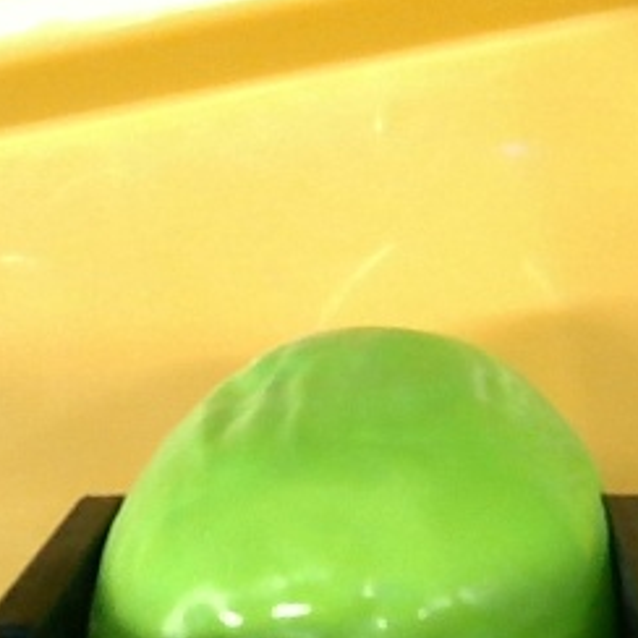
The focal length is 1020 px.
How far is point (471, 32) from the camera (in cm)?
20.6
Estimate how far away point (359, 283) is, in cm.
21.6
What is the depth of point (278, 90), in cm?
21.5
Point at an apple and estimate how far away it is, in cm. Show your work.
Location: (349, 581)
Edges: (100, 572), (610, 572)
Size in pixels = 610 - 100 = 510 px
Physical size: about 6.5 cm
Depth = focal length * physical size / size in pixels = 1020 * 6.5 / 510 = 13.0 cm
